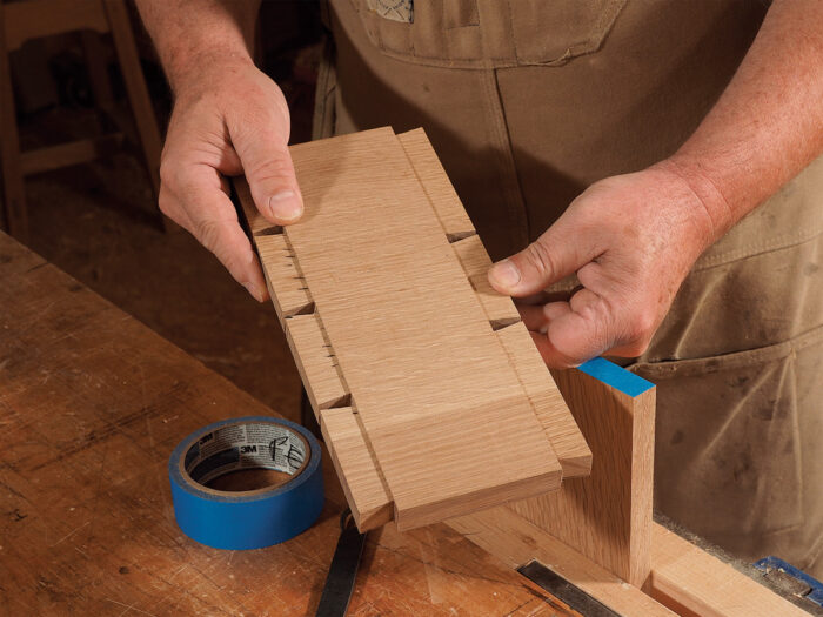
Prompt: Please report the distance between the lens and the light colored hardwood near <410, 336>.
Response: Around 1027 millimeters

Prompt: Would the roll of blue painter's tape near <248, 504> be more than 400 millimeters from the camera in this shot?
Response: Yes

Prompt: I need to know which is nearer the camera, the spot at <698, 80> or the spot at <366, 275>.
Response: The spot at <366, 275>

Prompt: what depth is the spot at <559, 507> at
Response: Around 1112 millimeters

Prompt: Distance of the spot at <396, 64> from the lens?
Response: Around 1342 millimeters

